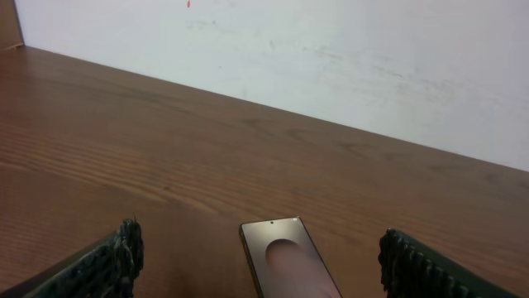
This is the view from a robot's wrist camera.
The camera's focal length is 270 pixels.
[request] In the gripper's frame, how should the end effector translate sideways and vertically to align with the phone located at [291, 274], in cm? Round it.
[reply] It's 2 centimeters right and 16 centimeters down in the gripper's frame.
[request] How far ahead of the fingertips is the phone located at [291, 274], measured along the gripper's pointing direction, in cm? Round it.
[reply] 11 centimeters more.
